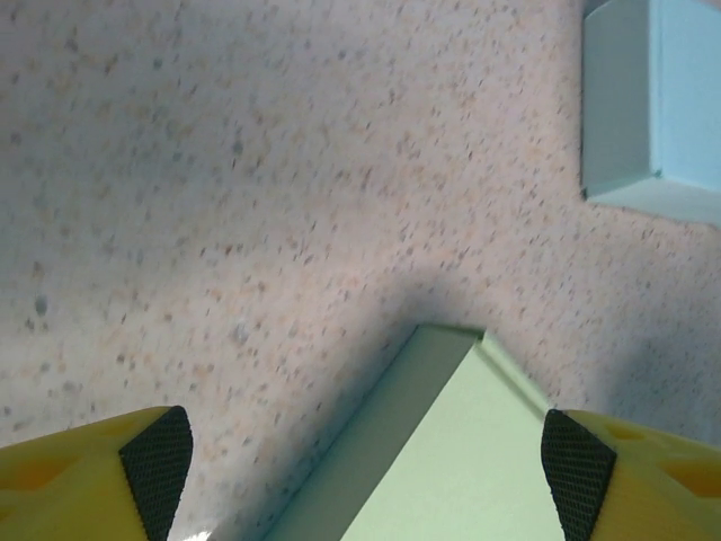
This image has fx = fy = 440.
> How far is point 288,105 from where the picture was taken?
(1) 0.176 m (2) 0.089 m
1
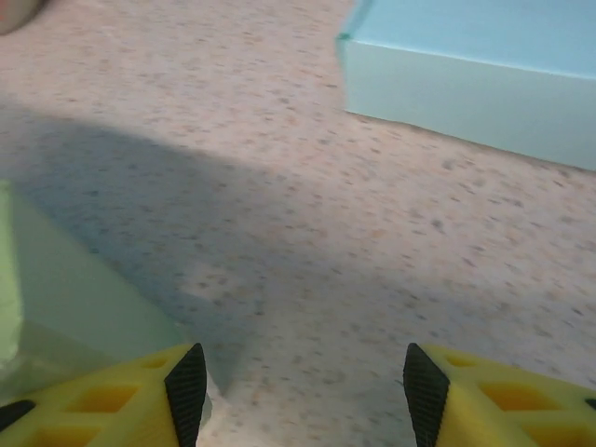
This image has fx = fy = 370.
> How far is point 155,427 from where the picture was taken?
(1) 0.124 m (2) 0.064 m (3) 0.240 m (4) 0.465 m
2
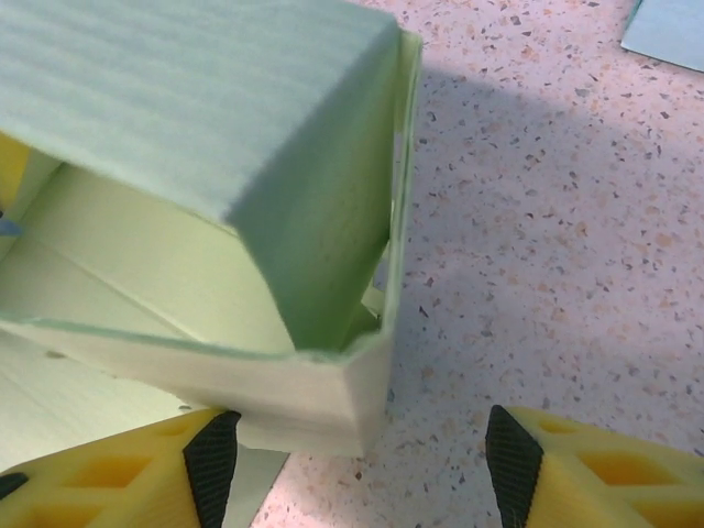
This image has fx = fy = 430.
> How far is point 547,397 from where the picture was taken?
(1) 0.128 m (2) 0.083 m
1
